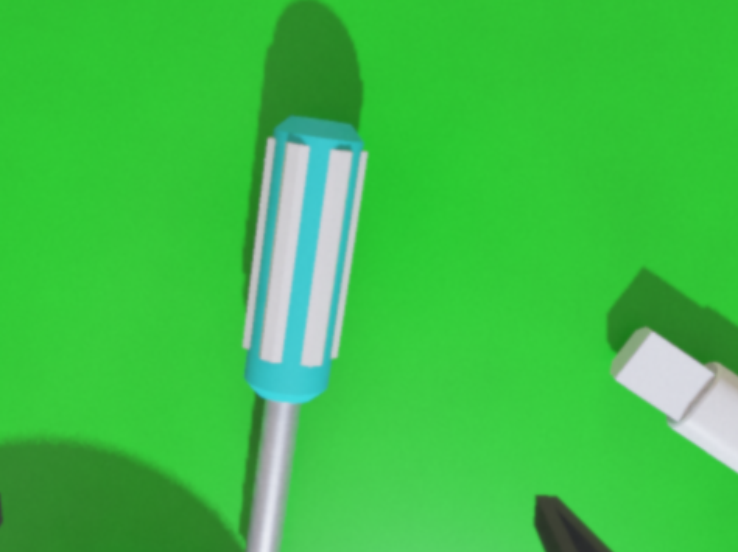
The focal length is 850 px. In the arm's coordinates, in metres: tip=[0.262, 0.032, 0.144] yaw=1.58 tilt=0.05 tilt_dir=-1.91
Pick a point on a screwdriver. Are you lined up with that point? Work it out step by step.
Screwdriver: pixel (295, 311)
Where the gripper would land: (311, 362)
Gap right in the image ≈ -0.004 m
Gap up in the image ≈ 0.011 m
Image right, in the arm's axes = (cos(yaw), sin(yaw)) = (cos(1.58), sin(1.58)) = (-0.009, 1.000)
Image up, in the arm's axes = (-sin(yaw), cos(yaw)) = (-1.000, -0.009)
Move = gap right · image right + gap up · image up = -0.004 · (-0.009, 1.000) + 0.011 · (-1.000, -0.009) = (-0.011, -0.004) m
Target = tip + move = (0.262, 0.032) + (-0.011, -0.004) = (0.251, 0.028) m
Length of the move = √((-0.011)² + (-0.004)²) = 0.012 m
Lined up (within 0.02 m)? 0.012 < 0.02, so yes
